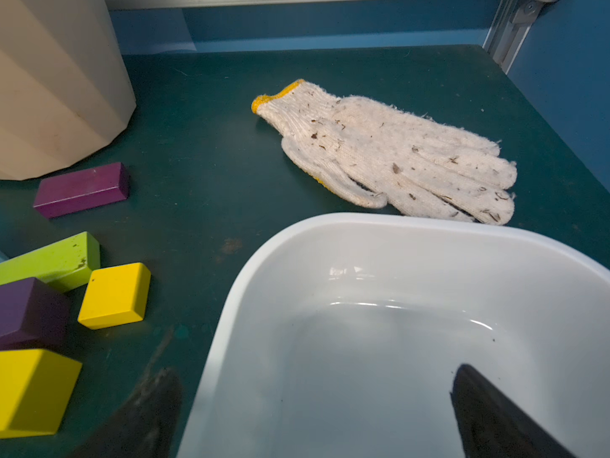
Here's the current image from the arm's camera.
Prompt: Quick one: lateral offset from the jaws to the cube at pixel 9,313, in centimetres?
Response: Compared with the fingertips, the cube at pixel 9,313 sits off to the side by 15.4cm left.

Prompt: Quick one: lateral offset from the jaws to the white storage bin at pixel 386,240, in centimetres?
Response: Compared with the fingertips, the white storage bin at pixel 386,240 sits off to the side by 3.7cm right.

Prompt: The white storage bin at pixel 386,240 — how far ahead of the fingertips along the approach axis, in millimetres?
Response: Depth-wise, along the approach, the white storage bin at pixel 386,240 lies in front of the fingers by 60mm.

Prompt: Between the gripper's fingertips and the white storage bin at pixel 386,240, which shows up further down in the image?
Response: In the image, the gripper's fingertips appear further down.

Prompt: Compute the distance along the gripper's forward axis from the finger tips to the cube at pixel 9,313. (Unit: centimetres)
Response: Along the gripper's pointing direction, the cube at pixel 9,313 lies ahead of the fingertips by 4.6cm.

